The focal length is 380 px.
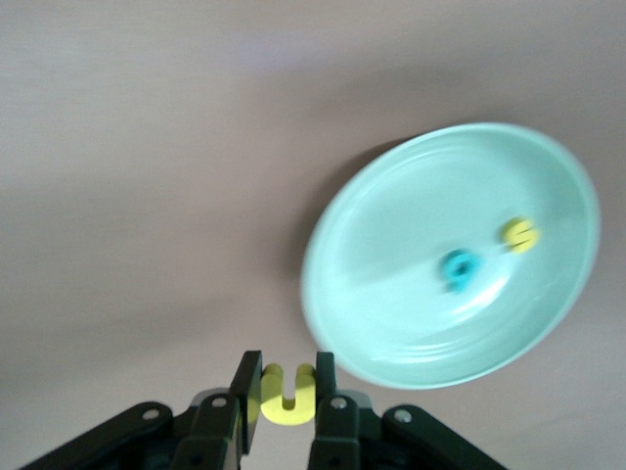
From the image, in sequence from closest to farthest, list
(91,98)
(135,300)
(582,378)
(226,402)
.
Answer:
(226,402), (91,98), (135,300), (582,378)

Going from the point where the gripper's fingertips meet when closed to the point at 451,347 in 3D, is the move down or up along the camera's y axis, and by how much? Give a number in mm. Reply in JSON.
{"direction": "down", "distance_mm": 29}

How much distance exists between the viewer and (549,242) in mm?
271

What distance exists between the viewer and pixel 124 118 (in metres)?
0.211

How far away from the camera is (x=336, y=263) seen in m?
0.256

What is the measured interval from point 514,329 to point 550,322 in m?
0.026

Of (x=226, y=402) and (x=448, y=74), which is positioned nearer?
(x=226, y=402)

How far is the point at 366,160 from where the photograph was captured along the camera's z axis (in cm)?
23.7

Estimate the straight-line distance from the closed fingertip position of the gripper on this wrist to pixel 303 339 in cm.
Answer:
12.8

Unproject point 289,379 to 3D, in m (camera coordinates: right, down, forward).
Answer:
(-0.021, 0.115, 0.304)

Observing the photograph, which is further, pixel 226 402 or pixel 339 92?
pixel 339 92

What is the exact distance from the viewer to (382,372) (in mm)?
294

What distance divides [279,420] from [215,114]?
16.3 cm

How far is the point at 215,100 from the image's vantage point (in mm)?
213

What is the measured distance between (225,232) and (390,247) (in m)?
0.112

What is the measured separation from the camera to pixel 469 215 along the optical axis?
25.9 cm

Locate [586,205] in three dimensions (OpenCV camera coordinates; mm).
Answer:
(177, -21, 245)

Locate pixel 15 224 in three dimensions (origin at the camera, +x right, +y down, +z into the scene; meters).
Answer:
(-0.183, -0.007, 0.229)

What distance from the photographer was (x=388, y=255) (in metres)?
0.264

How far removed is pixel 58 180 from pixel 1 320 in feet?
0.372

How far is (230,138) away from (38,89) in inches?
4.04

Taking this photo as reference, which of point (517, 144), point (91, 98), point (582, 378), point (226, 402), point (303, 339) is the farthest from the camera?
point (582, 378)

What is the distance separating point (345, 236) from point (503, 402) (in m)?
0.239

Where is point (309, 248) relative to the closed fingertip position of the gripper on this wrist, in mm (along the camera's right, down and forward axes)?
(7, -52, 94)

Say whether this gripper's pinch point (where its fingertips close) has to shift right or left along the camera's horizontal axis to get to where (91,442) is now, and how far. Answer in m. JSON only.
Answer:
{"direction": "left", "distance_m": 0.048}

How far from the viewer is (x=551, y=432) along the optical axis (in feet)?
1.225

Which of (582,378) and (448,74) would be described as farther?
(582,378)
